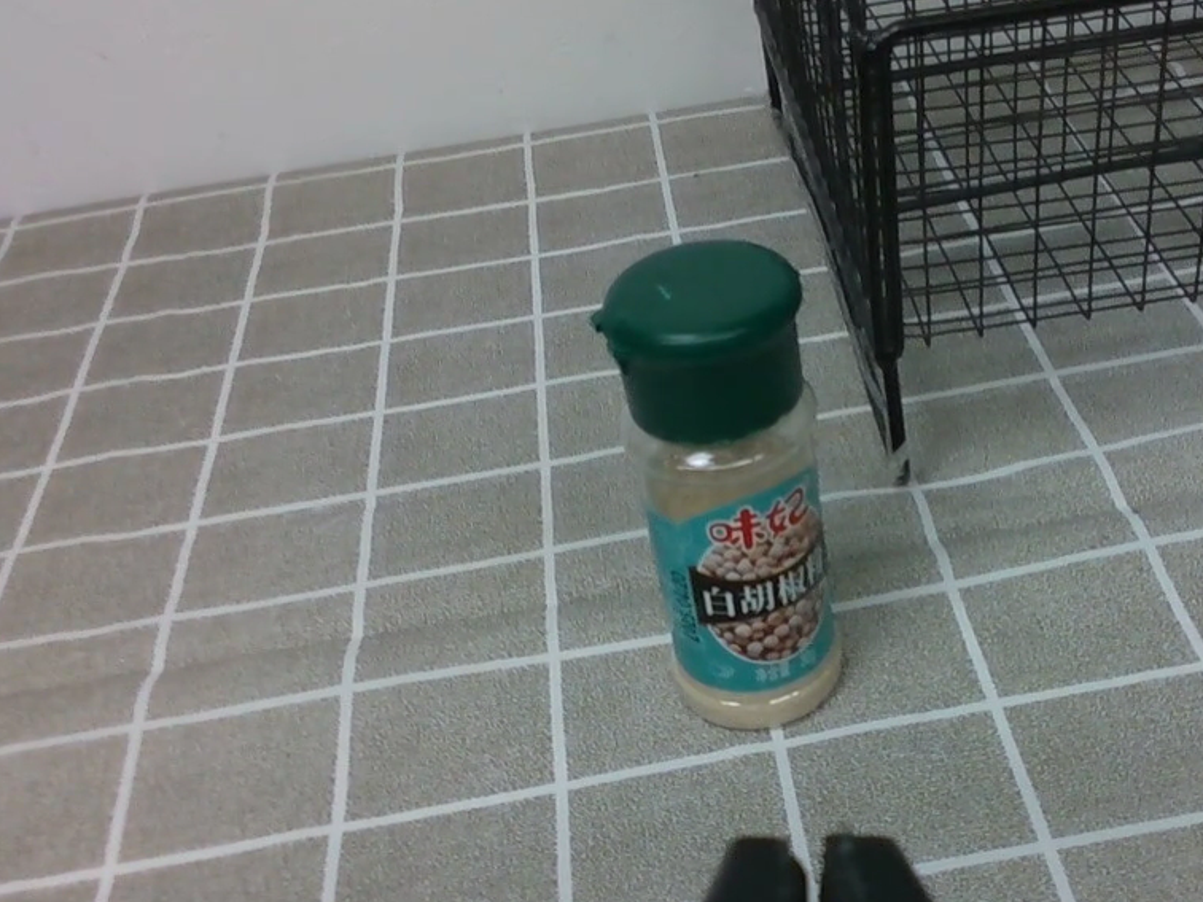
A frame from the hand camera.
Query: How wide does the jar @ (735, 503) measure?
a: 0.067 metres
b: 0.034 metres
Result: b
Query: What's the camera's distance to the jar @ (735, 503)?
a: 1.904 metres
b: 0.272 metres
c: 0.996 metres
d: 0.521 metres
Result: b
